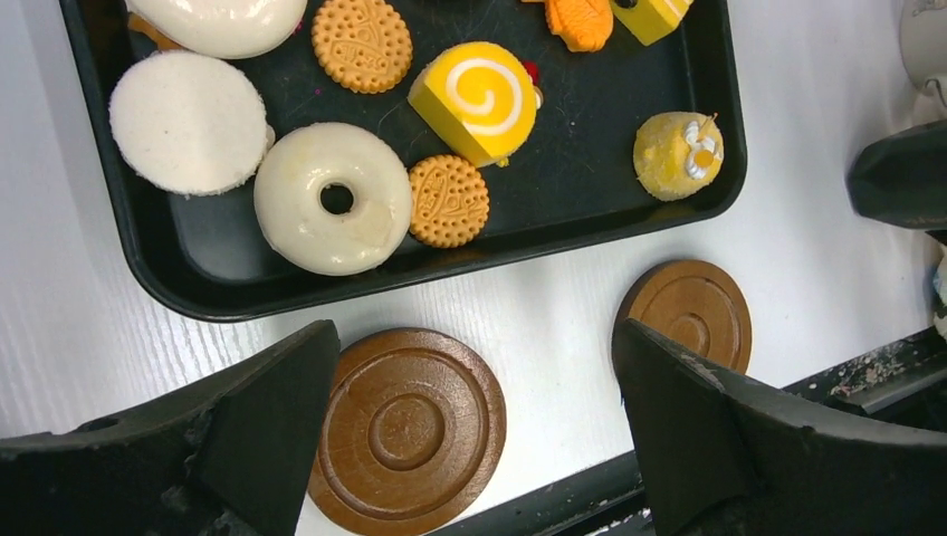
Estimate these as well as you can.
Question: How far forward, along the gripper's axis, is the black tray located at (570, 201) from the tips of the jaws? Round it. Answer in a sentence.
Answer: It's 5in.

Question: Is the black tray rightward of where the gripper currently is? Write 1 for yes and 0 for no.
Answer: 1

